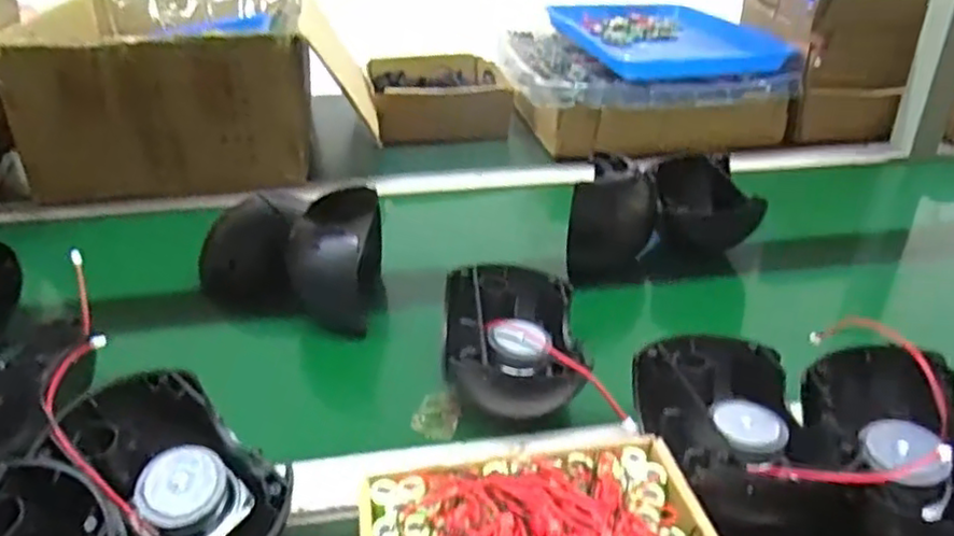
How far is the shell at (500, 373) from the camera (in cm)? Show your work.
Endpoints: (513, 265), (513, 421)
True span ≈ 10.7 cm
Span in pixels = 421 − 265 = 156 px
Focal length ≈ 710 px
Distance from the camera = focal length × true span / span in pixels = 710 × 10.7 / 156 = 48.7 cm
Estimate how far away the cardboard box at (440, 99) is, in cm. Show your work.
Endpoints: (373, 103), (513, 94)
True span ≈ 20.0 cm
Span in pixels = √((513 − 373)² + (103 − 94)²) = 140 px
Distance from the camera = focal length × true span / span in pixels = 710 × 20.0 / 140 = 101.4 cm
